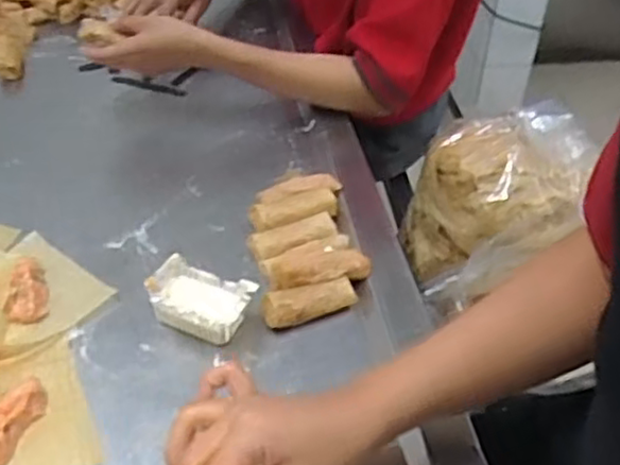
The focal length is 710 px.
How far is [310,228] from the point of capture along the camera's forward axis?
25.15 inches

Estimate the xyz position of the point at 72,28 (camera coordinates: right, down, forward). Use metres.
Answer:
(-0.329, -0.283, 0.958)

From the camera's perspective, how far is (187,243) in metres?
0.650

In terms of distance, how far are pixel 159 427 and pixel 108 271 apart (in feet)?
0.567

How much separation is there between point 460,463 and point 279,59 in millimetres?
444

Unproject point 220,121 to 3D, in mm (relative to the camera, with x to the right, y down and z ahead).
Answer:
(-102, -126, 801)

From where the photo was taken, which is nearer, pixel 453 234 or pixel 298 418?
pixel 298 418

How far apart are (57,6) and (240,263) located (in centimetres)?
58.3

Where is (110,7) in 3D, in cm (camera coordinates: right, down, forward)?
(-27.9, -31.5, 97.0)

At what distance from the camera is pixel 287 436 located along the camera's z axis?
41.2 cm

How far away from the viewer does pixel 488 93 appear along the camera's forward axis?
80.85 inches

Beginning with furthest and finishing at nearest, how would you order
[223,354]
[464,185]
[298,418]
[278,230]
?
1. [464,185]
2. [278,230]
3. [223,354]
4. [298,418]

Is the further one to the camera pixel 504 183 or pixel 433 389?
pixel 504 183

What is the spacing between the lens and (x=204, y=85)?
0.842 metres

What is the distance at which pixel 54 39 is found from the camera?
941 millimetres

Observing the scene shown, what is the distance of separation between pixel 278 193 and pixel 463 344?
0.275m

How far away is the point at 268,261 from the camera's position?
0.607m

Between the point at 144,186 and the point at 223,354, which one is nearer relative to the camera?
the point at 223,354

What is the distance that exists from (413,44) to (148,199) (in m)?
0.330

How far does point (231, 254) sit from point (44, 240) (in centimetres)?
17.2

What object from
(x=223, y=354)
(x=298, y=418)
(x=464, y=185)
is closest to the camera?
(x=298, y=418)

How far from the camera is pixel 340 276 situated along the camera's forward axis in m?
0.593

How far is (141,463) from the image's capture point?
1.586ft
